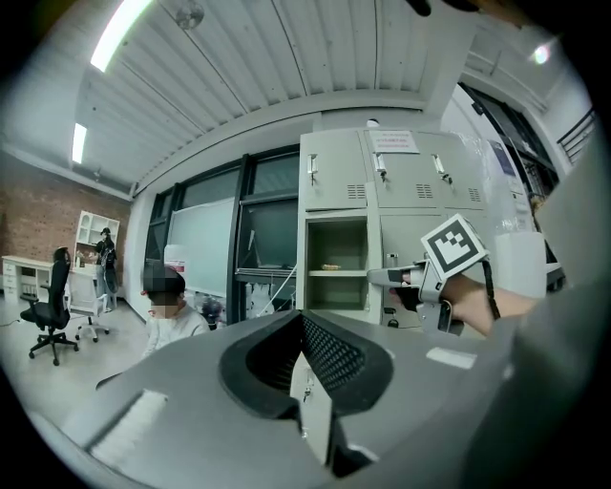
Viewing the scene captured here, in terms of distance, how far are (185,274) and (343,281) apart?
55.96 inches

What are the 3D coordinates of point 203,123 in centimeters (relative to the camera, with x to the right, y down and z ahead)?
(-130.8, -157.4, 132.6)

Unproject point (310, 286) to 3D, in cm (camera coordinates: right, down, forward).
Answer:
(3.1, 19.1, 62.8)

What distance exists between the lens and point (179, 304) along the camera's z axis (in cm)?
58.6

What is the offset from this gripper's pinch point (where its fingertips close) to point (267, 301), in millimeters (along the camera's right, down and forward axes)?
(-408, 592, 1405)

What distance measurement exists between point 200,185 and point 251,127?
1.390 metres

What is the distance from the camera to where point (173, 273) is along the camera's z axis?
1.917ft

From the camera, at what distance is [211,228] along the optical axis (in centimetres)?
173.8

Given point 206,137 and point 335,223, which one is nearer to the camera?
point 335,223

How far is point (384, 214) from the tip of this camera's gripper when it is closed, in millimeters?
511

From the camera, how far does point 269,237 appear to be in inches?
61.37

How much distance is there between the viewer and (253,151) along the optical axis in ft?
5.376

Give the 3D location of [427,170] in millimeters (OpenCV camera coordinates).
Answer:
(530, -314, 466)

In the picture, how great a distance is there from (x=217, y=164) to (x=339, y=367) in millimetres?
2526

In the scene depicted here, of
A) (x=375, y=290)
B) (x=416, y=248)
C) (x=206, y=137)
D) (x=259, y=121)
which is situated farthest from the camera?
(x=206, y=137)

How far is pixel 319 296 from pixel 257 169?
178.0cm

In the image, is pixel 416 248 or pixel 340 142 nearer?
pixel 416 248

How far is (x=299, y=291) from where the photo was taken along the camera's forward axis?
1.747ft

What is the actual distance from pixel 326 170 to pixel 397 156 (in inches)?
12.83

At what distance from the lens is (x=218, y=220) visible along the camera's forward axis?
1729 millimetres

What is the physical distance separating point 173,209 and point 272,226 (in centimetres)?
216.1

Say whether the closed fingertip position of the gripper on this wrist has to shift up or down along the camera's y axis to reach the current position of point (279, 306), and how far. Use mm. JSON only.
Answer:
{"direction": "down", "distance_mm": 694}

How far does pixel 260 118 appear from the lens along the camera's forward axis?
1.295 m

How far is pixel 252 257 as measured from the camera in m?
1.589

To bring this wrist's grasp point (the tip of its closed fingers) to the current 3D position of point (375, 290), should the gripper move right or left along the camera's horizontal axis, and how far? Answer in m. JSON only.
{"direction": "right", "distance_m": 0.131}

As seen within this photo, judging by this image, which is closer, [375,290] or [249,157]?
[375,290]

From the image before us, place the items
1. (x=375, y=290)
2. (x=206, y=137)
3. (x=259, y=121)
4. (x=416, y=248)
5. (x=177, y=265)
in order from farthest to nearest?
1. (x=206, y=137)
2. (x=259, y=121)
3. (x=177, y=265)
4. (x=416, y=248)
5. (x=375, y=290)
